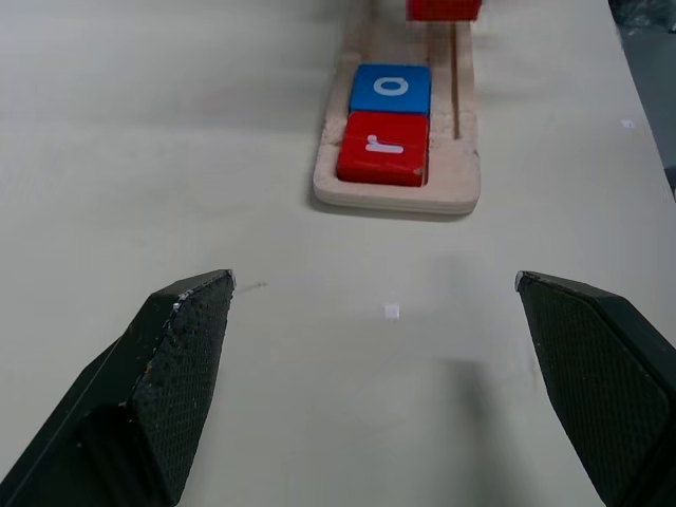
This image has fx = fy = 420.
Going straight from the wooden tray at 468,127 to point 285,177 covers 8 centimetres.
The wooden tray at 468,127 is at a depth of 16 centimetres.
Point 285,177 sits 16 centimetres from the camera.
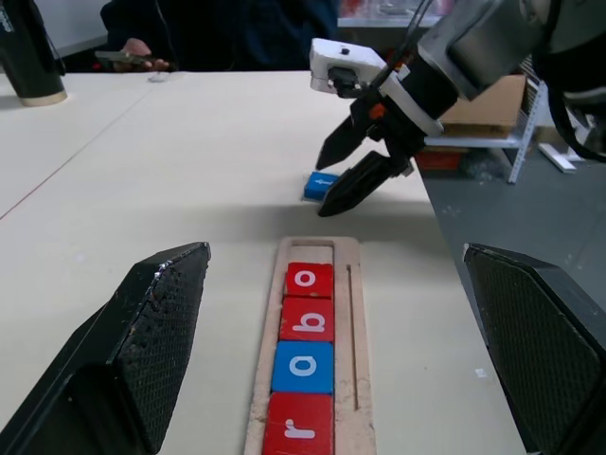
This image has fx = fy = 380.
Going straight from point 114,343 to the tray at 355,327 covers 18 centimetres.
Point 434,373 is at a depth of 21 centimetres.
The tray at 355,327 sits 23 centimetres from the camera.
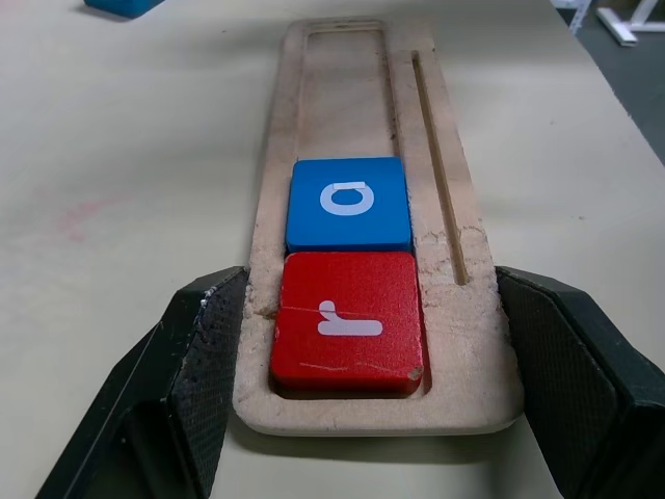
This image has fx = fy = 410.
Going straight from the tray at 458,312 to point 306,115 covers 8 centimetres.
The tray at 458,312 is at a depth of 9 centimetres.
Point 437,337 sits 9 centimetres from the camera.
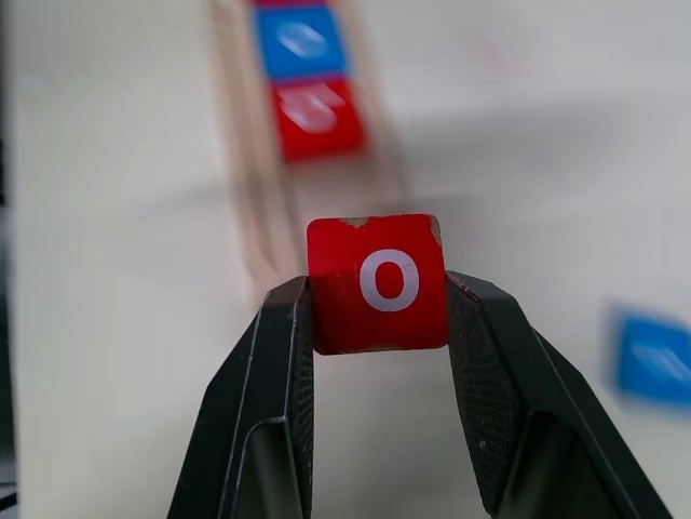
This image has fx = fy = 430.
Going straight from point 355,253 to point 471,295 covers 3 centimetres.
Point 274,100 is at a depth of 15 centimetres.
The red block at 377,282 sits 10 centimetres from the camera.
